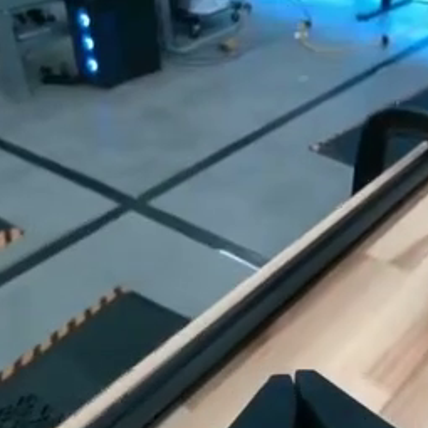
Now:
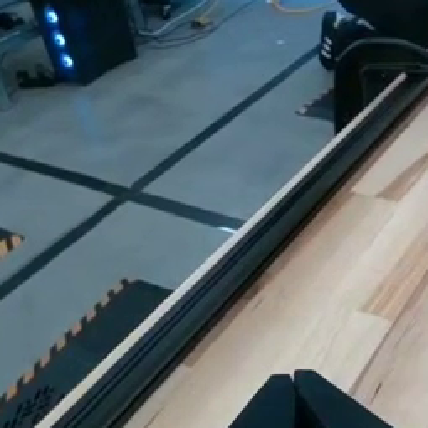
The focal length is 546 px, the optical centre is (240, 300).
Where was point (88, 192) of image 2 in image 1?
[93, 195]
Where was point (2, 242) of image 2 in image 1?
[1, 233]
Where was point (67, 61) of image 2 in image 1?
[93, 64]
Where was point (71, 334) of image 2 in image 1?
[57, 336]
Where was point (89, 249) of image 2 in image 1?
[87, 253]
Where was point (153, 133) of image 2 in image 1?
[167, 148]
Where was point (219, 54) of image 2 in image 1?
[241, 80]
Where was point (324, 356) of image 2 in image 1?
hidden
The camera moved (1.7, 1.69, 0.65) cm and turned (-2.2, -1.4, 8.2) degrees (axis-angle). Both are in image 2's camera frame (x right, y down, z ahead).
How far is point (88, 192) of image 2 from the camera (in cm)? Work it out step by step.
Match in image 1: (93, 195)
Lens distortion: small
With the camera's turn undone = (93, 195) rotated by (2.2, 1.4, -8.2) degrees = (91, 195)
Parallax in x = 91 - 88 = 3 px, too small to triangulate
Estimated depth ≈ 226.3 cm
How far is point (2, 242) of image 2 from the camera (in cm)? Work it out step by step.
Match in image 1: (1, 233)
Lens distortion: small
With the camera's turn undone = (1, 233) rotated by (2.2, 1.4, -8.2) degrees = (7, 246)
Parallax in x = 7 - 2 = 5 px, too small to triangulate
Estimated depth ≈ 207.6 cm
